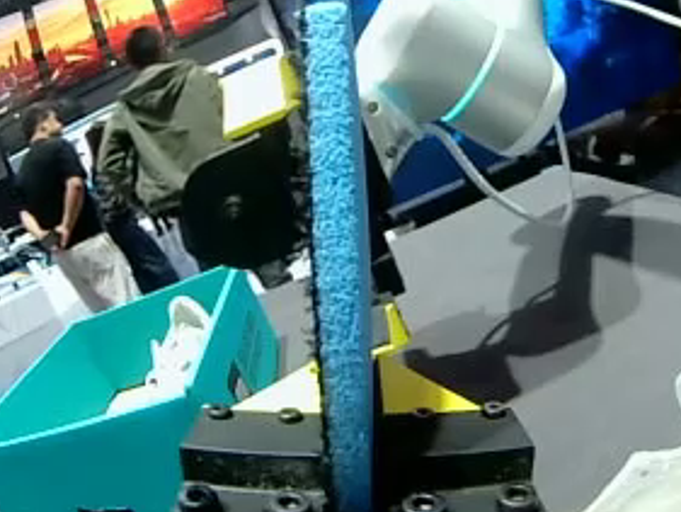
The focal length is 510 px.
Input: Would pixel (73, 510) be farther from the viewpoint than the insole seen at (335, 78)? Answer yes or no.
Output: Yes
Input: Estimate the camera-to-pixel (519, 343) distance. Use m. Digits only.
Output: 0.512
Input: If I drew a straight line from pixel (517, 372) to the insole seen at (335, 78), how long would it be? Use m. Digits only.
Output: 0.455
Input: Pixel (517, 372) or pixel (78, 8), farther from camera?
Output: pixel (78, 8)
